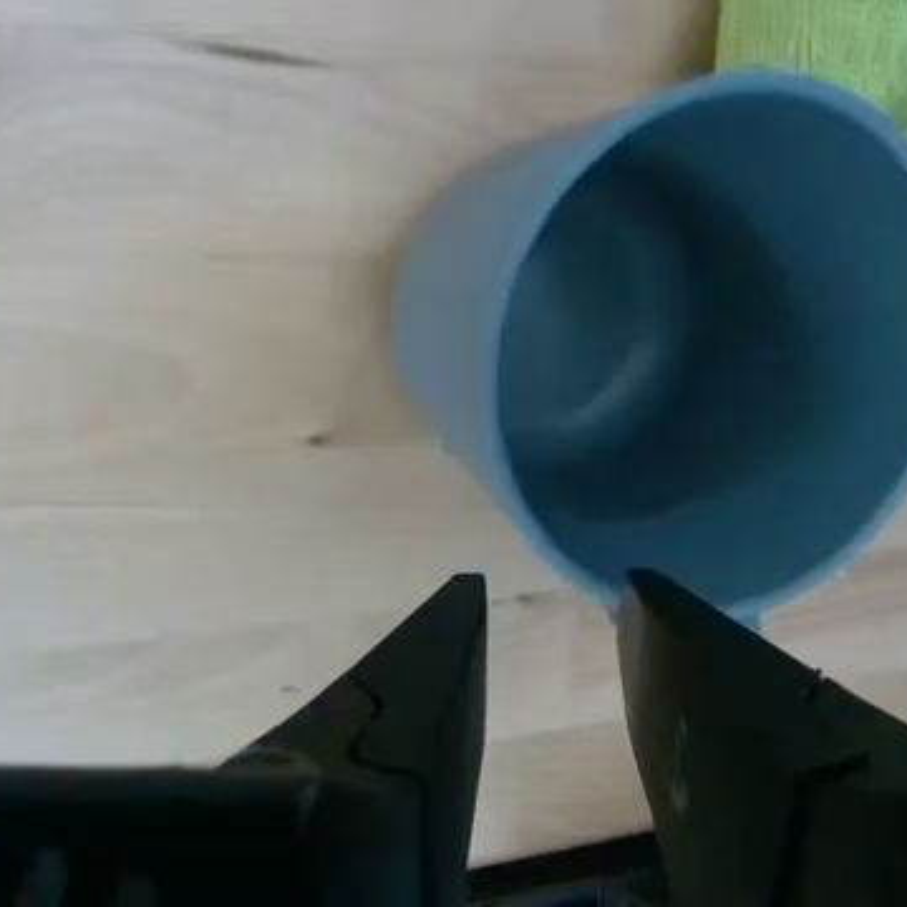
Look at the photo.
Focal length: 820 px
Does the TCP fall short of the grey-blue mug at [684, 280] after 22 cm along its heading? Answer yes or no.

No.

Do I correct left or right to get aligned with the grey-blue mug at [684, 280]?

right

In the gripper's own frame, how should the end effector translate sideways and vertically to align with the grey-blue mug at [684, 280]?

Right 4.4 cm, then up 2.9 cm.

